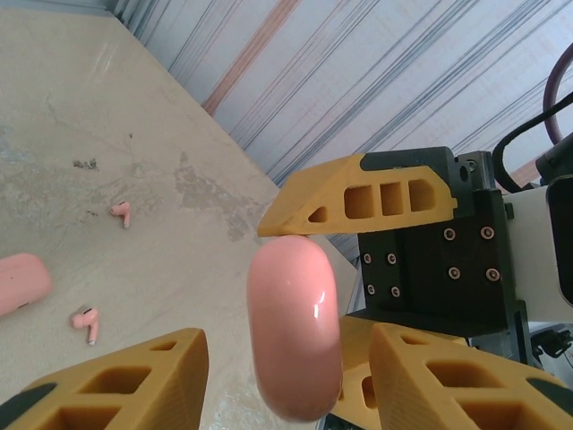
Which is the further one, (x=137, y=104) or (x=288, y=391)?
(x=137, y=104)

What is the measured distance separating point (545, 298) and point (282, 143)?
655mm

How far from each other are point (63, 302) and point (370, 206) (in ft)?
1.066

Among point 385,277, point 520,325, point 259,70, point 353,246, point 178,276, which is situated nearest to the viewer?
point 520,325

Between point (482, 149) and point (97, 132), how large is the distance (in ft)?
2.103

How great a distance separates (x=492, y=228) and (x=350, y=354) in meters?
0.071

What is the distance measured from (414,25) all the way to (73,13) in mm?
586

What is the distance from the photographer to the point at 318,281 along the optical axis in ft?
0.249

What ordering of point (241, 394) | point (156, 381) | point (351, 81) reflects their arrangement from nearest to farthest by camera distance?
point (156, 381), point (241, 394), point (351, 81)

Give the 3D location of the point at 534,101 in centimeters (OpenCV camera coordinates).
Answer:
(42.5, -18.7, 58.2)

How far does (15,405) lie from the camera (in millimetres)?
56

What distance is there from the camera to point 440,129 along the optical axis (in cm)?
64.5

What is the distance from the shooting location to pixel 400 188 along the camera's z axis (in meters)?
0.116

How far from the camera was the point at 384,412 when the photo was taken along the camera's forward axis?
7.8 cm

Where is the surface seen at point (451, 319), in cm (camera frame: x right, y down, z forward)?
(7.1, 4.5, 14.6)

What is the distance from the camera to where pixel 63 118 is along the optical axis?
447 millimetres

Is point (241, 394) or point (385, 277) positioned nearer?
point (385, 277)

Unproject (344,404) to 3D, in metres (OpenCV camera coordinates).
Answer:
(0.019, 0.059, 0.107)

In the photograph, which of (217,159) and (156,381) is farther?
(217,159)

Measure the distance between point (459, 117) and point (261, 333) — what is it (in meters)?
0.669

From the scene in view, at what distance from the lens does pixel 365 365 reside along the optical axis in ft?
0.362

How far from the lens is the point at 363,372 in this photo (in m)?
0.110

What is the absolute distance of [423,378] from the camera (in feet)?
0.202
